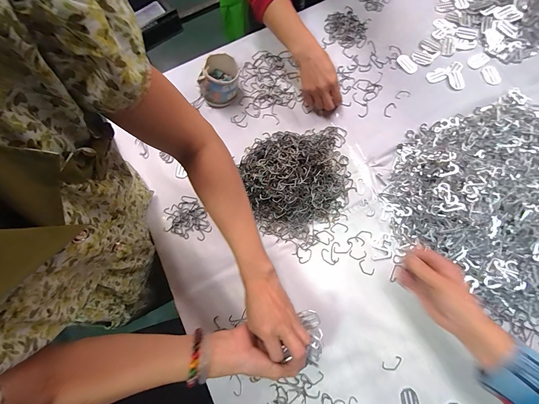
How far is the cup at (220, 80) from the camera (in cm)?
60.3
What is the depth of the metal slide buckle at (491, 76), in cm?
63.4
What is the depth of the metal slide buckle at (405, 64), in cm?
63.4
